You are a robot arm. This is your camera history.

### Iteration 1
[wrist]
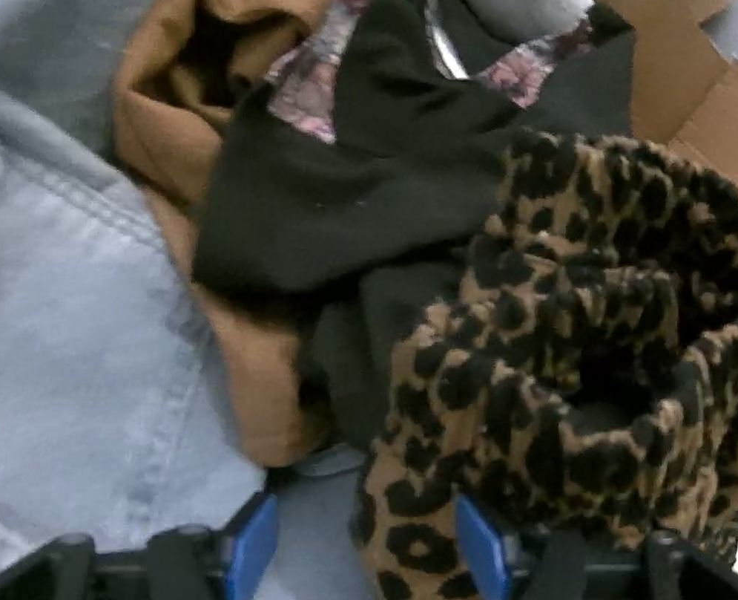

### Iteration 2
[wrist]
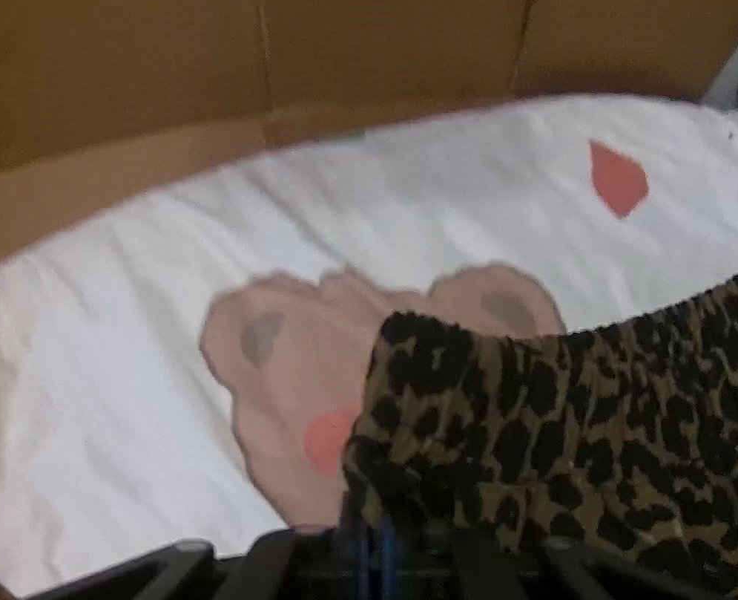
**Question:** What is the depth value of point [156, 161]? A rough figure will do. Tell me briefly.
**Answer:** I'd estimate 40 centimetres.

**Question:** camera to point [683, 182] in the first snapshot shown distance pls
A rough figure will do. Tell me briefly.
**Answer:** It's about 16 centimetres away.

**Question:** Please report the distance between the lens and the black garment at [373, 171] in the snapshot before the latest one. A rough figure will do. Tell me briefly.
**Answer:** Somewhere near 24 centimetres.

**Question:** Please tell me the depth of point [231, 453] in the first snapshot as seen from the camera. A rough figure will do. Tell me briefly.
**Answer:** That's 22 centimetres.

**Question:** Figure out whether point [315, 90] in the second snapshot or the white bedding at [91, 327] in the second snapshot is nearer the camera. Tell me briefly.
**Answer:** The nearer one is the white bedding at [91, 327] in the second snapshot.

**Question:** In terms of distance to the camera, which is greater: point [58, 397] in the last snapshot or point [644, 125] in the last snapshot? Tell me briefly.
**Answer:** The more distant is point [644, 125] in the last snapshot.

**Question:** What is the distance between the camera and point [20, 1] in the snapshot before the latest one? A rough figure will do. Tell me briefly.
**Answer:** I'd say 15 centimetres.

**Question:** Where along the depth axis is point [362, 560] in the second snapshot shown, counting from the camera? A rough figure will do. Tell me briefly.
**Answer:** 9 centimetres from the camera.

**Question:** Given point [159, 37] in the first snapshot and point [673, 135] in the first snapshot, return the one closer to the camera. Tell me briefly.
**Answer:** Point [159, 37] in the first snapshot is closest.

